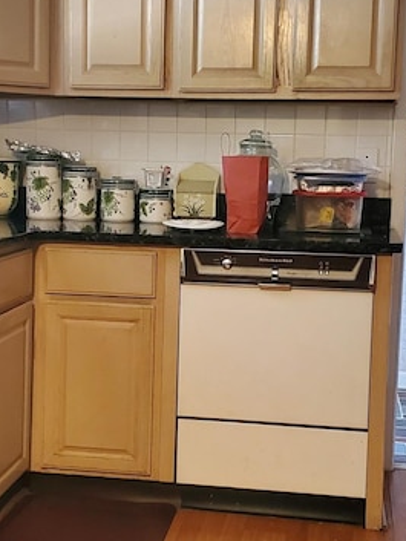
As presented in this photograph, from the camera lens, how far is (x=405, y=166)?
3430 mm

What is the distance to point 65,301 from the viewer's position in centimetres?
306

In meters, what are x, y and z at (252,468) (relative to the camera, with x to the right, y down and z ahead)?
(0.15, 0.62, 3.02)

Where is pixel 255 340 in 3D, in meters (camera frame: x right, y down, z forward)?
(0.16, 0.22, 2.96)

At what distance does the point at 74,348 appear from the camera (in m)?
3.07

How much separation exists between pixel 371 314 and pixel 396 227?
630mm

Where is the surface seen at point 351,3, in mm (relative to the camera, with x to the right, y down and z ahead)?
(477, -856, 3114)

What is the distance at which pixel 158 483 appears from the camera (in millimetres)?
3098

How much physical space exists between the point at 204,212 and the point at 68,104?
710 millimetres

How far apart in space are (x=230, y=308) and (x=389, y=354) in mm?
720

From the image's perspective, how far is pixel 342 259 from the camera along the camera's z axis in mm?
2872

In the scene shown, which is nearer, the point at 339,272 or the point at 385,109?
the point at 339,272

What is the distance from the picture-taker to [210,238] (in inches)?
116

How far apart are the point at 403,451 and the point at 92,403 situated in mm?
1383

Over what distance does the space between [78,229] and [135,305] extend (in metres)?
0.34

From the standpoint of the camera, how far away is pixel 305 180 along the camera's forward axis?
3159mm

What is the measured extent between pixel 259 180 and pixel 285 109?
18.6 inches

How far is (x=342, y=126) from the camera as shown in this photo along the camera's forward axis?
3465 mm

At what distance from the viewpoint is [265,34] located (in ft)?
10.4
